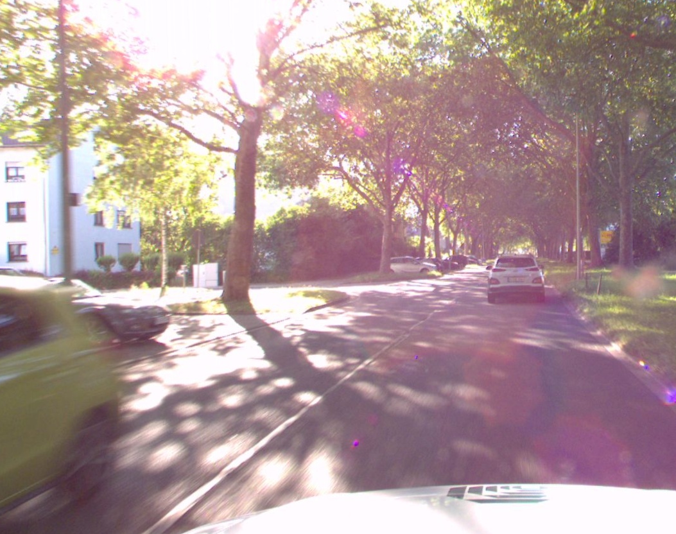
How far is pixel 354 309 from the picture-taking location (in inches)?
742

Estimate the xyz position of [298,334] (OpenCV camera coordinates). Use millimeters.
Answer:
(-626, 1316, 13080)

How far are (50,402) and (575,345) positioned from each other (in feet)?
25.0

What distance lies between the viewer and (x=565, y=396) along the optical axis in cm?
624

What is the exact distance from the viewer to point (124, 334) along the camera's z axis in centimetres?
494

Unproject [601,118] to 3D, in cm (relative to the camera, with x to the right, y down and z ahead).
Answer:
(1422, -796, 3117)

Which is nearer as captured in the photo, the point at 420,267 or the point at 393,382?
the point at 393,382

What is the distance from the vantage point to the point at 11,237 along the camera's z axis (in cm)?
5073

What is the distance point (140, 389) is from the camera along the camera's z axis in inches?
200

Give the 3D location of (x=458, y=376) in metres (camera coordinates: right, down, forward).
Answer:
(1.52, 1.33, 7.57)

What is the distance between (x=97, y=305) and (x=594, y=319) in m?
9.96

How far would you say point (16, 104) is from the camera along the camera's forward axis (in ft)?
69.6

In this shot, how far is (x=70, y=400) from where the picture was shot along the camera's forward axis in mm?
4300

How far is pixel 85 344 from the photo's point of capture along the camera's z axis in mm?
4547

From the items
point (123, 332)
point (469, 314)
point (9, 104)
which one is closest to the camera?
point (123, 332)

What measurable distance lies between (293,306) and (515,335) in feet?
29.4

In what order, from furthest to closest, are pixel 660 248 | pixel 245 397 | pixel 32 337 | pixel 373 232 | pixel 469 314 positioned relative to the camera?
1. pixel 373 232
2. pixel 660 248
3. pixel 469 314
4. pixel 245 397
5. pixel 32 337

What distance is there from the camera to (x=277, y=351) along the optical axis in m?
10.7

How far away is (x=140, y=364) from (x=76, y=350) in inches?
27.3

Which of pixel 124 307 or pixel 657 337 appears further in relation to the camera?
pixel 657 337

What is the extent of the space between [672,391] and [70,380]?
545cm

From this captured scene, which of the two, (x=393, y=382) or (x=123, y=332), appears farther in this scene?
(x=393, y=382)

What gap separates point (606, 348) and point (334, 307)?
1139 cm
